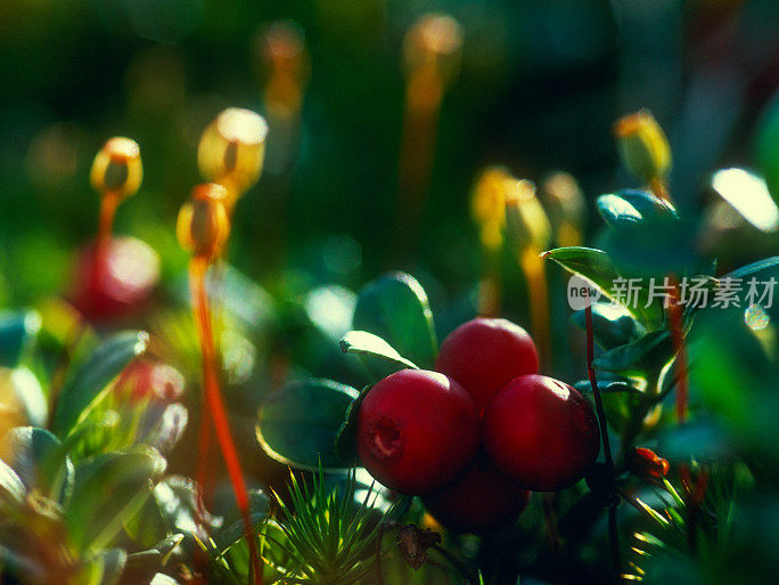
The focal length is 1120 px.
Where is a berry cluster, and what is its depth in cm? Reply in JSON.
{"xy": [477, 428], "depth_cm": 7.3}
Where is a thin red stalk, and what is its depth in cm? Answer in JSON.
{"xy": [604, 441], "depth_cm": 7.2}
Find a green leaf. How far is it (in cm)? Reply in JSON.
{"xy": [603, 278], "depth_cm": 7.3}
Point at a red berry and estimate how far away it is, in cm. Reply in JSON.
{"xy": [417, 431], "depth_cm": 6.9}
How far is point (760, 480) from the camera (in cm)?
6.5
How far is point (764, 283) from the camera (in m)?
0.071
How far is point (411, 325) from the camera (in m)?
0.082
